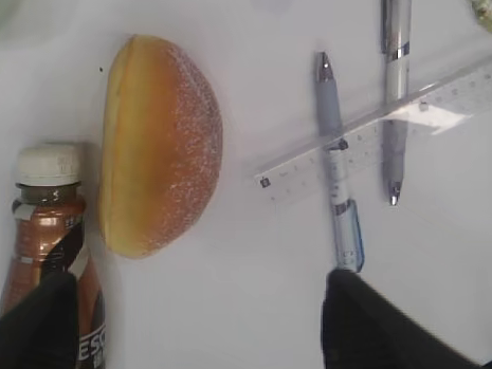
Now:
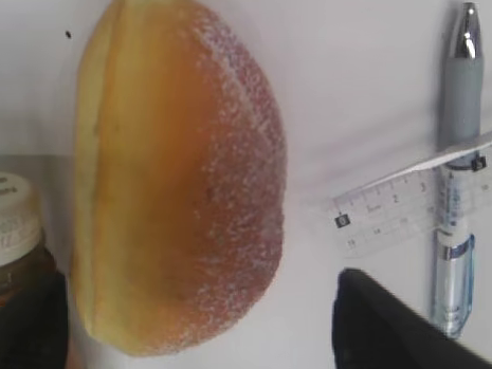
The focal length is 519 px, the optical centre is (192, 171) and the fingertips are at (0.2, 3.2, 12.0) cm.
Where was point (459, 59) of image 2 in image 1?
[322, 81]
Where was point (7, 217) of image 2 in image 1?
[65, 154]
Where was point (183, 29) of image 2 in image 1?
[163, 49]
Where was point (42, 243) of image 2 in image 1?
[79, 184]
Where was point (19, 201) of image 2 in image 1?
[71, 149]
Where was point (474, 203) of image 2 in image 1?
[346, 171]
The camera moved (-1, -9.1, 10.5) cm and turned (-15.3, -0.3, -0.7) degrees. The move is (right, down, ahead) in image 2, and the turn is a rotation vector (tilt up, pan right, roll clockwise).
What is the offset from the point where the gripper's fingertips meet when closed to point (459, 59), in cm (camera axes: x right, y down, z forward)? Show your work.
In image 1: (322, 81)
Lens distortion: small
With the camera's turn undone = (322, 81) rotated by (15.3, 0.3, 0.7) degrees = (339, -71)
Disparity in y = -71 - 59 = -130 px
Pixels from centre = -71 - 171 = -242 px
Depth = (focal length * move down - pixels from centre * move ahead) / disparity = (519 * (-9.1) - (-242) * 10.5) / (-130) = (-4722.9 - (-2541)) / (-130) = -2181.9 / (-130) = 16.8 cm
Right of the camera = (x - centre x) * depth / focal length = (459 - 192) * 16.8 / 519 = 8.6 cm
Down from the camera = (y - centre y) * depth / focal length = (59 - 171) * 16.8 / 519 = -3.6 cm
From the fingertips = (right, down, depth) - fingertips = (8.6, -3.6, 16.8) - (0.2, 3.2, 12.0) = (8.4, -6.8, 4.8) cm
Between the fingers? no
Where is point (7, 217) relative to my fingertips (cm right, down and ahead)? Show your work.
In image 1: (65, 154)
Lens distortion: small
With the camera's turn undone = (65, 154) rotated by (15.3, 0.3, 0.7) degrees = (63, 9)
Disparity in y = 9 - 217 = -208 px
Pixels from centre = 9 - 171 = -162 px
Depth = (focal length * move down - pixels from centre * move ahead) / disparity = (519 * (-9.1) - (-162) * 10.5) / (-208) = (-4722.9 - (-1701)) / (-208) = -3021.9 / (-208) = 14.5 cm
Right of the camera = (x - centre x) * depth / focal length = (7 - 192) * 14.5 / 519 = -5.2 cm
Down from the camera = (y - centre y) * depth / focal length = (217 - 171) * 14.5 / 519 = 1.3 cm
From the fingertips = (right, down, depth) - fingertips = (-5.2, 1.3, 14.5) - (0.2, 3.2, 12.0) = (-5.4, -1.9, 2.5) cm
Between the fingers? no
